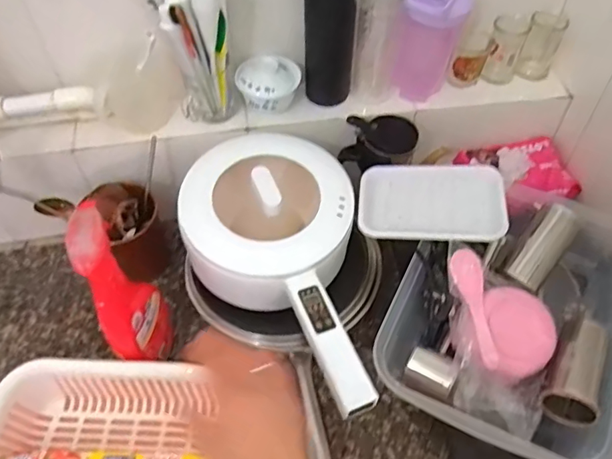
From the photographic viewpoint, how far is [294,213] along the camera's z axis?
794 millimetres

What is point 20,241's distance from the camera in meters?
0.871

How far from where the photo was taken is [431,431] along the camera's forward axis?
65.9cm

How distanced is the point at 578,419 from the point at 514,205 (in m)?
0.319

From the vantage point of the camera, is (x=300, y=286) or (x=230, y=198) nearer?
(x=300, y=286)

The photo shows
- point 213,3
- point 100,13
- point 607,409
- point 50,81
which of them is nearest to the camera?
point 607,409

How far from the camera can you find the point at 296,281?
2.046 feet

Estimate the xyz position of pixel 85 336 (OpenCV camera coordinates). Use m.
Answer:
(-0.324, 0.158, 0.760)

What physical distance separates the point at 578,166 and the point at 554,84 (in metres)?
0.134

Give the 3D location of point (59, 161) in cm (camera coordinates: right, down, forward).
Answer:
(-35.3, -9.8, 74.2)

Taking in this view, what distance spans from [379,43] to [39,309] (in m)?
0.643

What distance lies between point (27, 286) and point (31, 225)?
0.360 feet

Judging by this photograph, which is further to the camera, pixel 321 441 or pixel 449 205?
pixel 449 205

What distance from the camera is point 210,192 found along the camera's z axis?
2.197 ft

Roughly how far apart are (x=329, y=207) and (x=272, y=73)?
0.713 feet

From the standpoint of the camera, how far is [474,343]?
58.0cm

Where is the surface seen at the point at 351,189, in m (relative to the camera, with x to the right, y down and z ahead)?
(0.060, -0.053, 0.679)

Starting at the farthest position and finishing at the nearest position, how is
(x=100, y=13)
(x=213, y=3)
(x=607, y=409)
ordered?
(x=100, y=13) > (x=213, y=3) > (x=607, y=409)

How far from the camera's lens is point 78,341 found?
0.759 metres

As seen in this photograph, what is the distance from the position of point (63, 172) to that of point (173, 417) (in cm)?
38.0

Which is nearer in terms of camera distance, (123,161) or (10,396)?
(10,396)

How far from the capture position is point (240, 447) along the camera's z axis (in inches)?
17.07

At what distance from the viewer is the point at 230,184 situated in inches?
27.91
